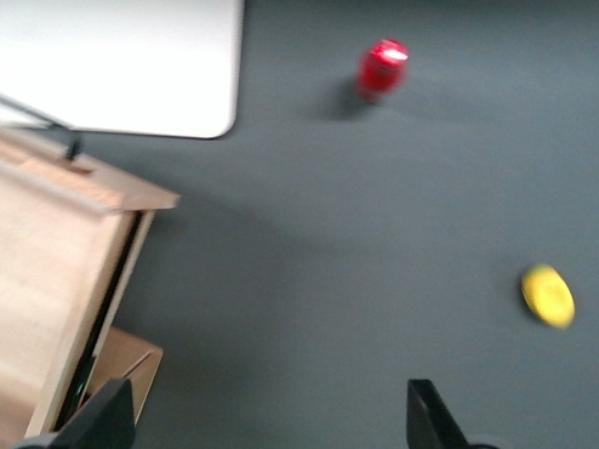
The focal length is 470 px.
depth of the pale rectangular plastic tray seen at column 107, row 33 Seen from the camera, the pale rectangular plastic tray seen at column 107, row 33 lies at a depth of 668mm.
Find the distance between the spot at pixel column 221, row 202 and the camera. The spot at pixel column 221, row 202 has a depth from the camera of 685mm.
